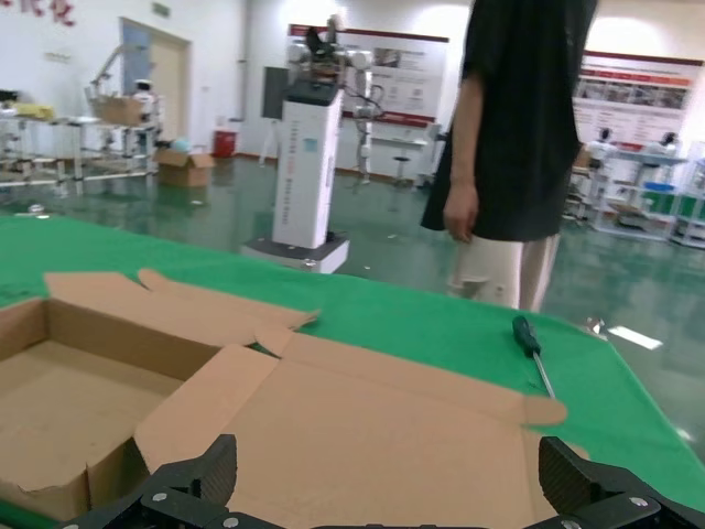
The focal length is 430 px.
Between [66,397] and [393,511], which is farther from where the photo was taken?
[66,397]

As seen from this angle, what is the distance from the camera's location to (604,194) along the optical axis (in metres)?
5.768

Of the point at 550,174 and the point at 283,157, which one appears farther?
the point at 283,157

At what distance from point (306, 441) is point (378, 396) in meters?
0.085

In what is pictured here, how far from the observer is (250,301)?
2.188ft

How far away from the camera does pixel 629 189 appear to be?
18.632 ft

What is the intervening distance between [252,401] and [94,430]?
0.481ft

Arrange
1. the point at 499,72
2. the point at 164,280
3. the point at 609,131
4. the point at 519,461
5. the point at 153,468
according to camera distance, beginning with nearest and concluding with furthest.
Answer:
1. the point at 153,468
2. the point at 519,461
3. the point at 164,280
4. the point at 499,72
5. the point at 609,131

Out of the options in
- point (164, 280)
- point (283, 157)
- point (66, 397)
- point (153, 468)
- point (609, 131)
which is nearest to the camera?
point (153, 468)

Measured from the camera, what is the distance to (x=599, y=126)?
5.918 metres

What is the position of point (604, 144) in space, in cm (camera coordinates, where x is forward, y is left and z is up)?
(572.3, -333.6, 163.5)

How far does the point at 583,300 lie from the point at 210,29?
6.324 metres

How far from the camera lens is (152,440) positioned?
0.949 ft

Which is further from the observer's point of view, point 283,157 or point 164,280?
point 283,157

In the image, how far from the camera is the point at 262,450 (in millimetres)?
311

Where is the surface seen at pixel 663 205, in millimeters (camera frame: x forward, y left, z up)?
(5561, -4022, 802)

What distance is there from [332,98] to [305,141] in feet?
0.912

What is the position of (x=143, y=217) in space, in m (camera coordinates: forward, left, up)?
(3.784, 1.861, 0.436)

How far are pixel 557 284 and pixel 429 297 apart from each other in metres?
3.169

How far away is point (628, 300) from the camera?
3381 millimetres

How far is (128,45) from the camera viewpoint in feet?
17.601

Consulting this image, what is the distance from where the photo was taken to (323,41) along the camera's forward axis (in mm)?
2520

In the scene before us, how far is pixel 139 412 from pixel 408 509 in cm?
26.6
